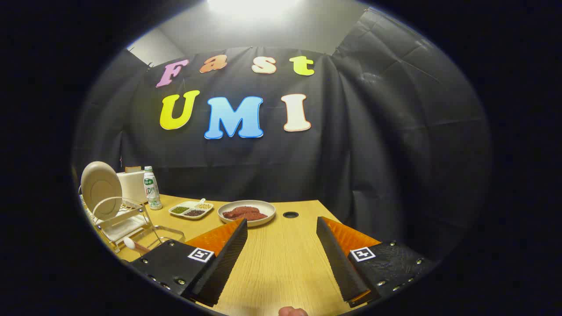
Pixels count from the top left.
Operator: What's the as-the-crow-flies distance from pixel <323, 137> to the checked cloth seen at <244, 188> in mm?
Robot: Checked cloth not visible
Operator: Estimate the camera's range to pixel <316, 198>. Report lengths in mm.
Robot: 787
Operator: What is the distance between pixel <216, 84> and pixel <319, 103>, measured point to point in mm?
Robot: 688
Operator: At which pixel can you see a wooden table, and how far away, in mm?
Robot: <281, 259>, 228 millimeters
